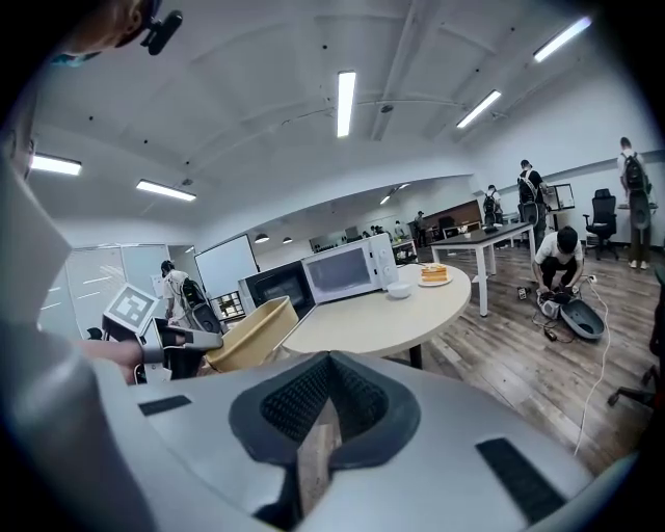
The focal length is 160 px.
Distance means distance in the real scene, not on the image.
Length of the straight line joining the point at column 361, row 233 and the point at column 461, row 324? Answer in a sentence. The point at column 461, row 324 lies at a distance from the point at column 361, row 233 of about 3668 mm.
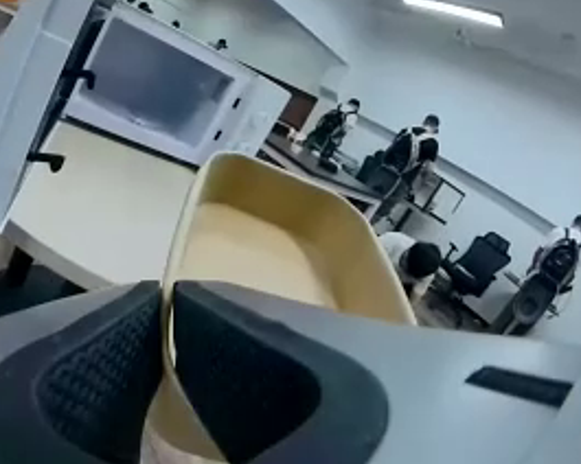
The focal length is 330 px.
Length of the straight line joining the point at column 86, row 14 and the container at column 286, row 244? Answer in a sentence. The container at column 286, row 244 lies at a distance from the point at column 86, row 14 of about 206 mm.
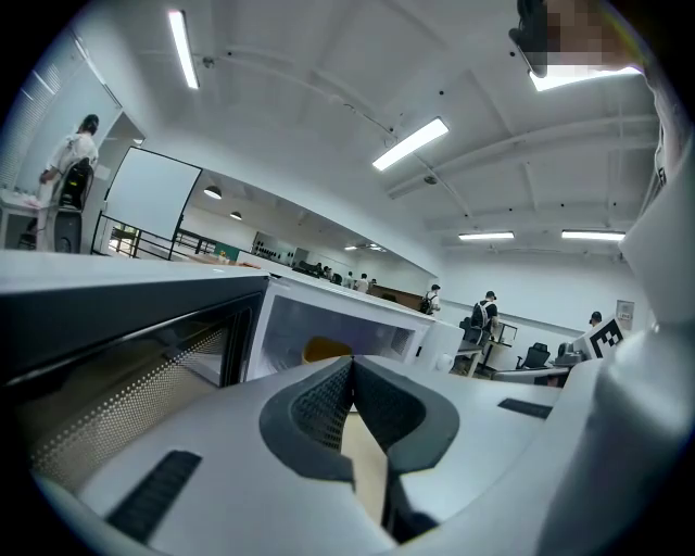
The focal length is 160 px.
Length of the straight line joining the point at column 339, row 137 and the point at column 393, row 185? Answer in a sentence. The point at column 393, row 185 lies at a distance from the point at column 339, row 137 of about 1492 mm.
